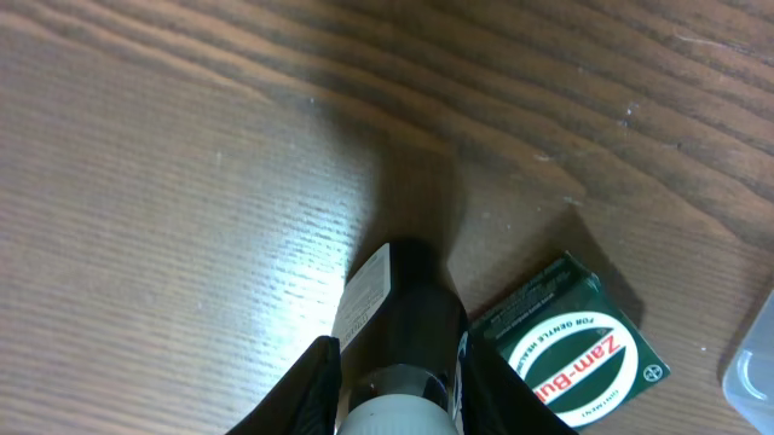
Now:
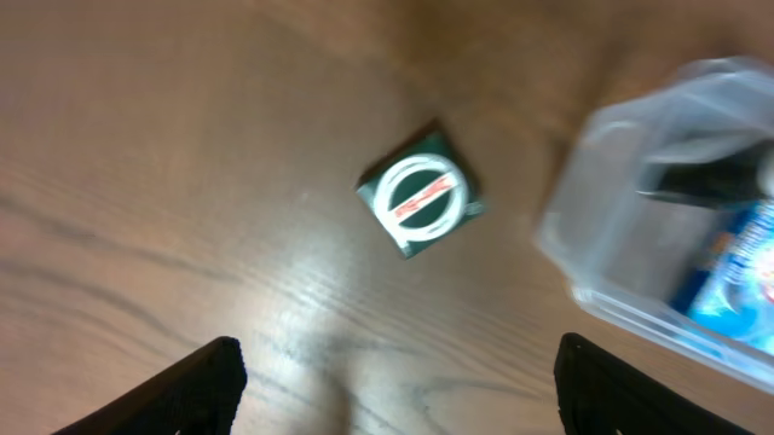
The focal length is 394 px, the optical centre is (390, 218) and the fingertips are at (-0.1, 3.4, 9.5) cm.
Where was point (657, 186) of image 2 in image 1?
out of view
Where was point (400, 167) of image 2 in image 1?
[543, 331]
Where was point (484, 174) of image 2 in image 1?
[643, 292]
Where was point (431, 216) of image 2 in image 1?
[593, 391]
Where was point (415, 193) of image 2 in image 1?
[565, 365]
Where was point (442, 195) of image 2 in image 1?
[607, 360]
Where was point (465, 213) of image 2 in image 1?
[643, 379]
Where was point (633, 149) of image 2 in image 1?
out of view
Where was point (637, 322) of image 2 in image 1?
out of view
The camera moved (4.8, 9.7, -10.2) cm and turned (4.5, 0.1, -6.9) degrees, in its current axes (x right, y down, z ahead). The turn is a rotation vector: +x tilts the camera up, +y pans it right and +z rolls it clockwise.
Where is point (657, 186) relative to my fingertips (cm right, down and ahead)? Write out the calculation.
In image 1: out of view, so can't triangulate
Estimated depth ≈ 27.3 cm
Right of the camera ≈ 18.7 cm
Down from the camera ≈ -2.2 cm
Offset = (right, down, depth) - fingertips = (18.7, -2.2, 27.3) - (-0.1, 3.4, 9.5) = (18.8, -5.6, 17.8) cm
Between the fingers? no
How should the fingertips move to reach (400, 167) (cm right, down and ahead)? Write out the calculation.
In image 1: (543, 331)
Lens distortion: small
With the camera's turn undone = (543, 331) rotated by (-4.5, -0.1, 6.9) degrees = (530, 383)
Disparity in y = 383 - 167 = 216 px
Pixels from centre = 383 - 218 = 165 px
Depth = (focal length × move down - pixels from centre × move ahead) / disparity = (394 × 9.7 - 165 × (-10.2)) / 216 = (3821.8 - (-1683)) / 216 = 5504.8 / 216 = 25.5 cm
Right of the camera = (x - centre x) × depth / focal length = (400 - 390) × 25.5 / 394 = 0.6 cm
Down from the camera = (y - centre y) × depth / focal length = (167 - 218) × 25.5 / 394 = -3.3 cm
Offset = (right, down, depth) - fingertips = (0.6, -3.3, 25.5) - (-0.1, 3.4, 9.5) = (0.7, -6.7, 16.0) cm
Between the fingers? no
